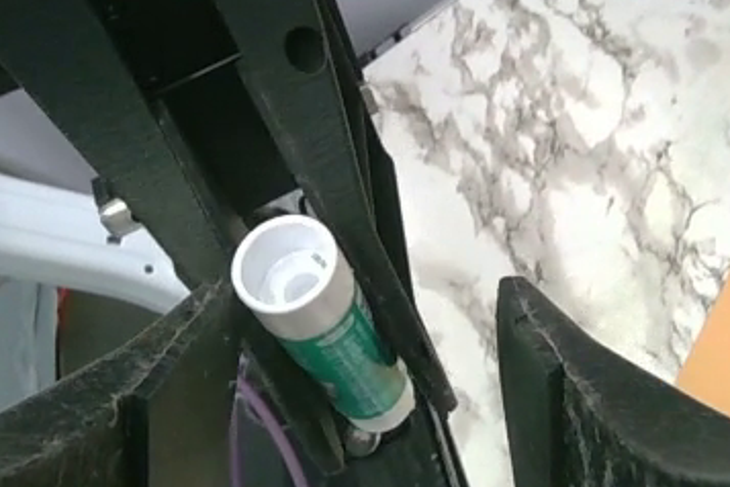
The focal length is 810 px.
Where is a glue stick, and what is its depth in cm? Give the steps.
Position in the image: (293, 279)
Endpoints: (287, 349), (365, 305)
Span in pixels = sqrt((365 - 287)^2 + (349 - 305)^2) = 90 px
Physical span: about 1.7 cm
Distance from the camera = focal length * physical span / span in pixels = 810 * 1.7 / 90 = 15.3 cm
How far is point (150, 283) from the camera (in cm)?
48.1
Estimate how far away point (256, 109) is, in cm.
17.0
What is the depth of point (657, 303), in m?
0.497
